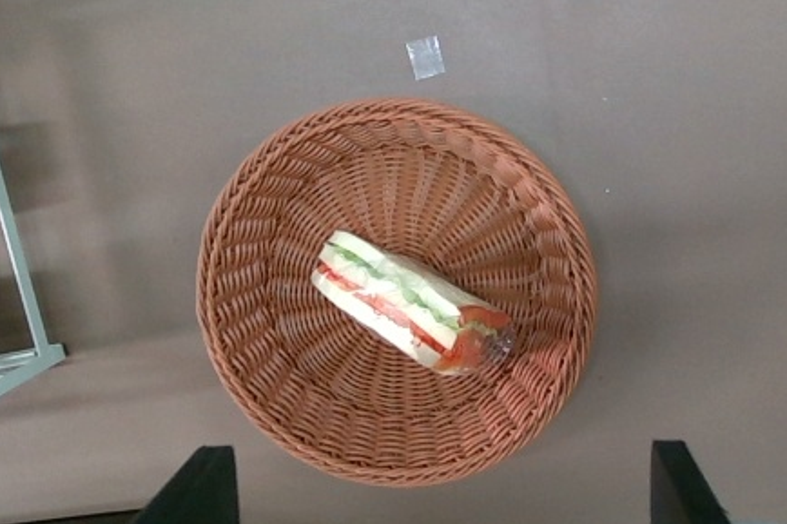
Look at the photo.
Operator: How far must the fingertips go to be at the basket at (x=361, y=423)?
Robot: 43.3 cm
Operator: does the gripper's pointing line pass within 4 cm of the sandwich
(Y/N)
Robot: N
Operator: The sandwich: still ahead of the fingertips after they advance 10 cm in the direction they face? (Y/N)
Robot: Y
